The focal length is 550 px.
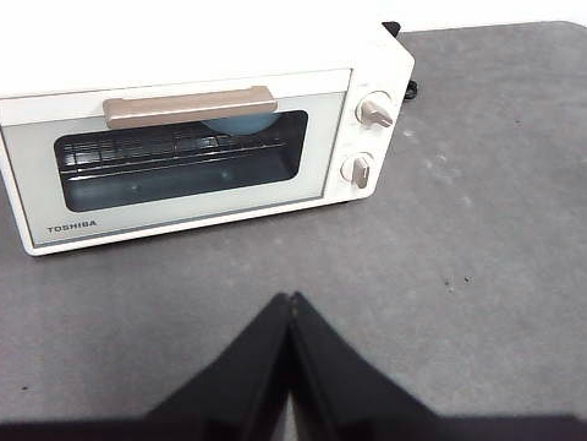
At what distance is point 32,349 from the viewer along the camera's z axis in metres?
0.472

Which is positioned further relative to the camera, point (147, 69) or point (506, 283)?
point (506, 283)

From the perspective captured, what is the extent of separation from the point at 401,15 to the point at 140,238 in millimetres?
632

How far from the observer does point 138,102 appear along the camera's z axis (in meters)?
0.420

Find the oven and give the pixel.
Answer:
(193,130)

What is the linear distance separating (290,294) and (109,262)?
180 mm

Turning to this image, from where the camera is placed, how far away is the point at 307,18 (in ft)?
1.710

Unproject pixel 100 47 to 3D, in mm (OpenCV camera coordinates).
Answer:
(-155, -140, 443)

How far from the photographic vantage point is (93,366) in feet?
1.540

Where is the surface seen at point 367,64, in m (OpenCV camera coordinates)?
(0.065, -0.136, 0.481)

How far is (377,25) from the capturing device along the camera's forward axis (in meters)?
0.527

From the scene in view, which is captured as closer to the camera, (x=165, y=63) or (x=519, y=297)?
(x=165, y=63)

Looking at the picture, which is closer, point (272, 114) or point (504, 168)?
point (272, 114)

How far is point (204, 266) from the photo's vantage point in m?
0.556

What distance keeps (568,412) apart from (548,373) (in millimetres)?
38

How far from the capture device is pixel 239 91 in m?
0.445

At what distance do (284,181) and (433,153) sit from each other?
270mm

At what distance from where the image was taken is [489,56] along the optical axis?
0.944 m

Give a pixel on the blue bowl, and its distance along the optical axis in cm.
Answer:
[245, 124], 49.6 cm
